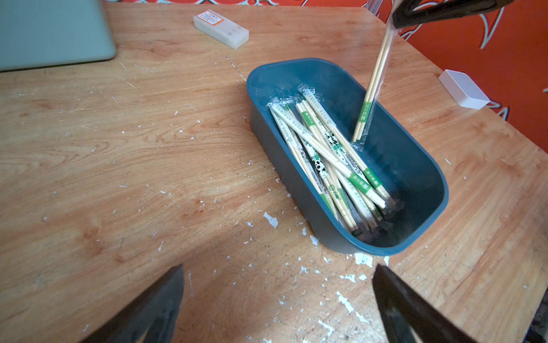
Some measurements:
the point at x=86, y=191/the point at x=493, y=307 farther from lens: point at x=493, y=307
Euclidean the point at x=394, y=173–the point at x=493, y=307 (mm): 174
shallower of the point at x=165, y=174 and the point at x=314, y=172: point at x=165, y=174
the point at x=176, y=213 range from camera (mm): 198
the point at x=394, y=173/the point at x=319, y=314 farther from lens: point at x=394, y=173
